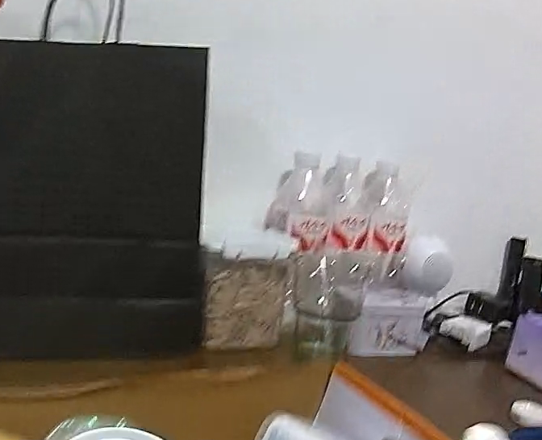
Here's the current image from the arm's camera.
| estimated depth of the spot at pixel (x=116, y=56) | 0.573 metres. |
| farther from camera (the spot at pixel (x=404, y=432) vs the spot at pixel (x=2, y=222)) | The spot at pixel (x=2, y=222). |
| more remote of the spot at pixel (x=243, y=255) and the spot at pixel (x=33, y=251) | The spot at pixel (x=243, y=255). |
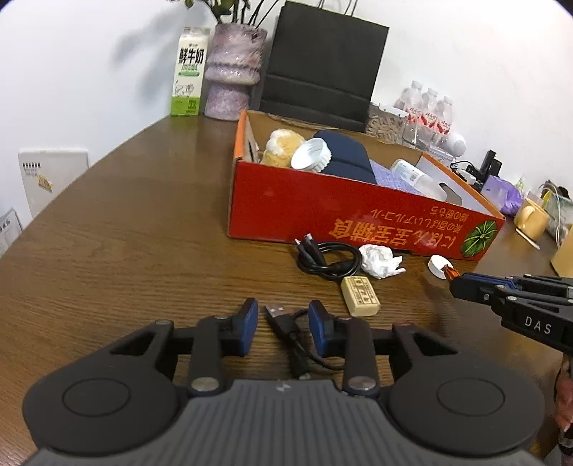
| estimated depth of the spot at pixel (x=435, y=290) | 0.227 metres. |
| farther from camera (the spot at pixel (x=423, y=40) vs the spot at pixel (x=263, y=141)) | The spot at pixel (x=423, y=40). |
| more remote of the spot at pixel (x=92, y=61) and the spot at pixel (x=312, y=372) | The spot at pixel (x=92, y=61). |
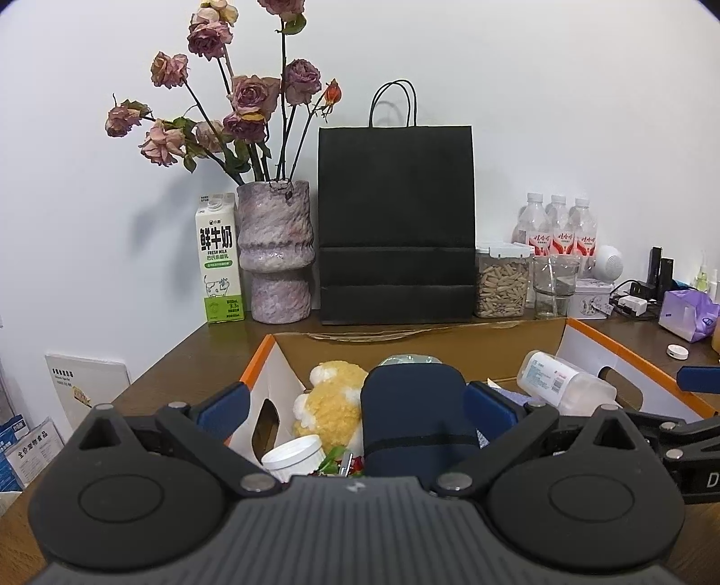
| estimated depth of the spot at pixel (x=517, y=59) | 0.514 metres. |
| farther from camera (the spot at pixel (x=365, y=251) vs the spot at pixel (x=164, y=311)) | The spot at pixel (x=164, y=311). |
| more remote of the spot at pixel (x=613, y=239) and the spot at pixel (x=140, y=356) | The spot at pixel (x=140, y=356). |
